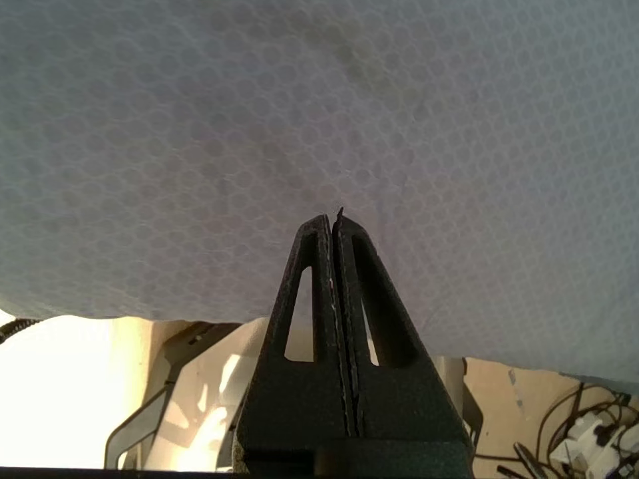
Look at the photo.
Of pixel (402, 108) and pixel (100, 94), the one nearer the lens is pixel (100, 94).
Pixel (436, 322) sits 24 cm from the camera.
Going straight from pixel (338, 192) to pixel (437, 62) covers 6 cm.
